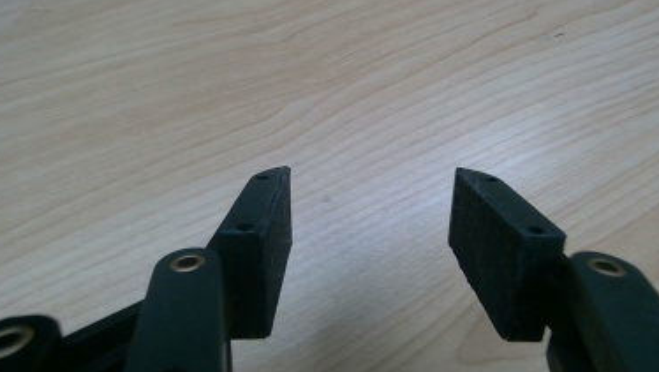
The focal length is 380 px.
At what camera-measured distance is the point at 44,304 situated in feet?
0.470

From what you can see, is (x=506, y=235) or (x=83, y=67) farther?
(x=83, y=67)

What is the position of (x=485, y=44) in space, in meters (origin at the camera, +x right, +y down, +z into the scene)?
(0.084, -0.076, 0.203)

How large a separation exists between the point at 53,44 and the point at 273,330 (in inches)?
8.47

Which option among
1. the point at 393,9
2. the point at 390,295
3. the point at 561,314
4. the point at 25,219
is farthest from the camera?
the point at 393,9

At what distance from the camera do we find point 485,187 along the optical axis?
0.295 ft

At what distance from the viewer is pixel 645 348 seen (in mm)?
50

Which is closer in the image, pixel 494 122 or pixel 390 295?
pixel 390 295

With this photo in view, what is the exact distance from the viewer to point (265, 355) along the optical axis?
130mm

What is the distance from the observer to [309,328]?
134mm

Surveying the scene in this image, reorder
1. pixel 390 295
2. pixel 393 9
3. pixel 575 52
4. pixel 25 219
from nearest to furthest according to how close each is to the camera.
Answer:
pixel 390 295 → pixel 25 219 → pixel 575 52 → pixel 393 9

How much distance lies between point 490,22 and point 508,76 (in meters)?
0.044

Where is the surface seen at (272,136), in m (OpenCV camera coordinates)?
(-0.027, -0.023, 0.179)

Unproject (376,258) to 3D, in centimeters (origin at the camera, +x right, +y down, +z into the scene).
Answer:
(1.8, 2.7, 14.5)

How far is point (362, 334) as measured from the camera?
132mm

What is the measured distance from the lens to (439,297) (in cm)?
13.6

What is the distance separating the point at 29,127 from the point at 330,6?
0.174 metres

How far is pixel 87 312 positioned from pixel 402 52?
0.185 metres

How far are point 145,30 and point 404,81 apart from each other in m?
0.157

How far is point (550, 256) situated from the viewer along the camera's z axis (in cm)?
7.1

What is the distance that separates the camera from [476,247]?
3.55 inches

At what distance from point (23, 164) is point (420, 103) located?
188 mm
